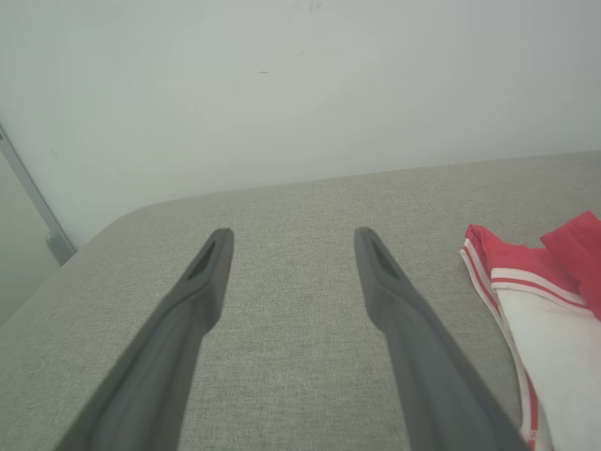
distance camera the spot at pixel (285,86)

58.5 centimeters

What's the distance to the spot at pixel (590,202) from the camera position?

31.8 centimeters

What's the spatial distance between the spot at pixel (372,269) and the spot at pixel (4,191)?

91.3 centimeters

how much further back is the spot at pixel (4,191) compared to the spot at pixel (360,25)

15.5 centimeters

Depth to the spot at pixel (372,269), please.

8.6 centimeters

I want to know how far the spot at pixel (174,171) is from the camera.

70.3 centimeters

